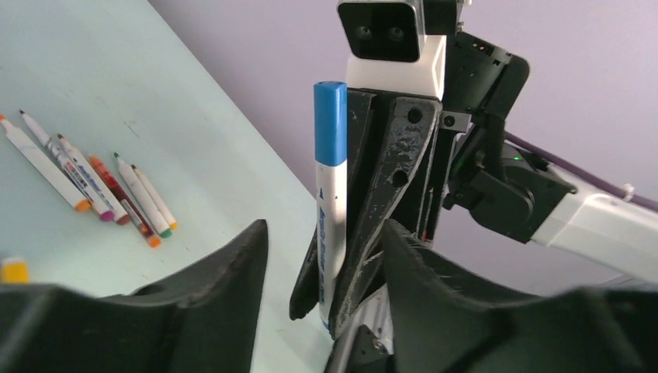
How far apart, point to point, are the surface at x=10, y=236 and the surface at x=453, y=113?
33.9 cm

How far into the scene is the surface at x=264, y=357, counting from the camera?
37.2 cm

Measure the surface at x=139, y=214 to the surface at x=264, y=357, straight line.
20.6 cm

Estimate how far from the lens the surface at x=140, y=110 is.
43.9 cm

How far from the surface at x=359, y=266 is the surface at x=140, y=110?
41.4 cm

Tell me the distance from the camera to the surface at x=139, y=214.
34.6 cm

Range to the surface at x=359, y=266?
15.5 cm

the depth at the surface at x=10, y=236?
26.1 cm

